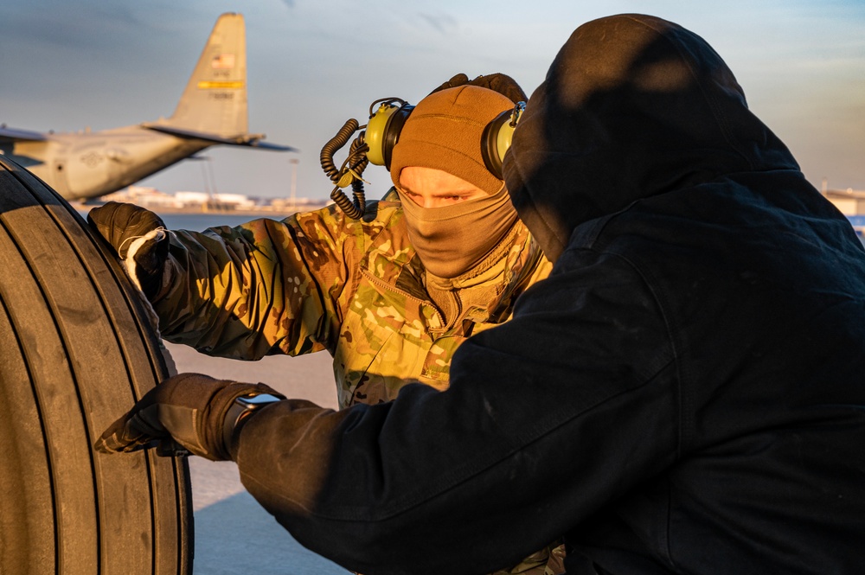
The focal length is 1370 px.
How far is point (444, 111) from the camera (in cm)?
251.7
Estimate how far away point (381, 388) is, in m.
2.553
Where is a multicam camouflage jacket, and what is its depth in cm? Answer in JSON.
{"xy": [334, 295], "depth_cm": 263.4}
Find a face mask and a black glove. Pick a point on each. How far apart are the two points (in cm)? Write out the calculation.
Face mask: pixel (458, 231), depth ≈ 249.6 cm
Black glove: pixel (182, 417), depth ≈ 187.0 cm
Difference in the image plane ≈ 47.9 cm
Depth difference = 249.6 - 187.0 = 62.6 cm
Straight-line distance = √(difference in the image plane² + depth difference²) = √(47.9² + 62.6²) = 78.8 cm
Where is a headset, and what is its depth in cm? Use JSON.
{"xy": [386, 141], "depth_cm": 254.1}
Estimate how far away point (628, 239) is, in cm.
170.7
